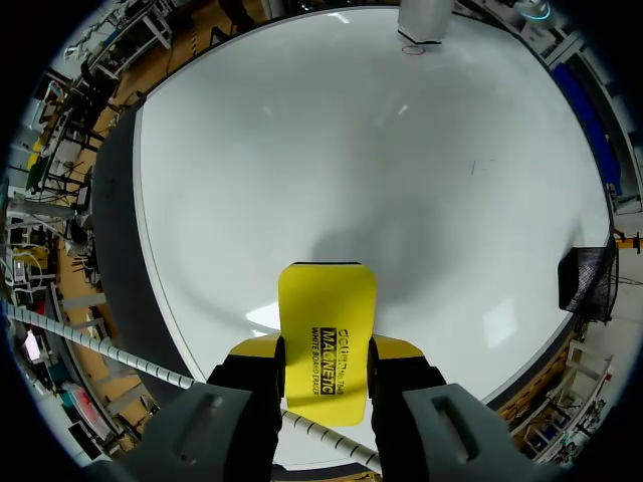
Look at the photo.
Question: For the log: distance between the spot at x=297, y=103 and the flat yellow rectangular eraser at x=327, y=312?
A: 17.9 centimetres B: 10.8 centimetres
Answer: A

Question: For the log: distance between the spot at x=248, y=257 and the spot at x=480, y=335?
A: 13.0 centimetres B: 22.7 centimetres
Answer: B

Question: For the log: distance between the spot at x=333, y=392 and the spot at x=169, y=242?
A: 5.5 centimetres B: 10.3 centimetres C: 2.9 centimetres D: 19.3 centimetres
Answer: D

